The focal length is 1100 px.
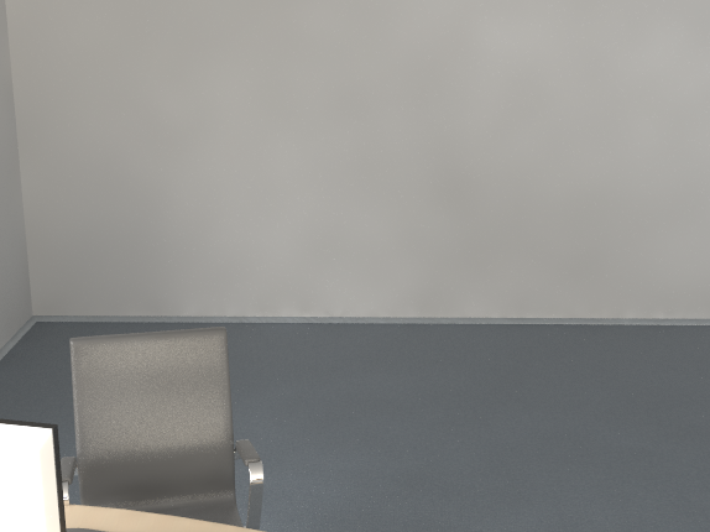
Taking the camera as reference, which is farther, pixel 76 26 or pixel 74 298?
pixel 74 298

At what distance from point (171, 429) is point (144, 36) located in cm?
344

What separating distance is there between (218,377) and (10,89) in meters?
3.54

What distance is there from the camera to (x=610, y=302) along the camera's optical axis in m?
6.68

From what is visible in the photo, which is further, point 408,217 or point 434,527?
point 408,217

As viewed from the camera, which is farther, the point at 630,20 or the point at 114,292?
the point at 114,292

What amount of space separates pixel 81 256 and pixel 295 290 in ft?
4.29

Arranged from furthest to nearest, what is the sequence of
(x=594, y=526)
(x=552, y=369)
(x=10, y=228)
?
(x=10, y=228) > (x=552, y=369) > (x=594, y=526)

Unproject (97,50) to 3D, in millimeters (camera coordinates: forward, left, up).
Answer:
(6341, 1481, 1241)

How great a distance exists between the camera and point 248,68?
6.35 meters

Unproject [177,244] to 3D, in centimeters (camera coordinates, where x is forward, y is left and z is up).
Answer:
(665, 107, 13)

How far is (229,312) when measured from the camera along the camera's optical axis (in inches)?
266

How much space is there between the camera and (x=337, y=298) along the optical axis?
22.1 feet

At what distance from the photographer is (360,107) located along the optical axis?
6.39m

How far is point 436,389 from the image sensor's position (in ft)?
18.8

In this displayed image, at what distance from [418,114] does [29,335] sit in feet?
8.66

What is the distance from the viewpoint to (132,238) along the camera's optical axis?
21.8 ft

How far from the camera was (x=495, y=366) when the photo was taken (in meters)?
6.03

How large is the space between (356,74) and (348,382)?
70.9 inches

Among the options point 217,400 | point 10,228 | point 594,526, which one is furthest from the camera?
point 10,228

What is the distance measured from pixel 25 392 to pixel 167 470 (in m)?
2.49

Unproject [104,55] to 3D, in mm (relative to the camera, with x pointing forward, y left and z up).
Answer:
(6348, 1440, 1214)

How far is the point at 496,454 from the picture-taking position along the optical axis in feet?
16.4
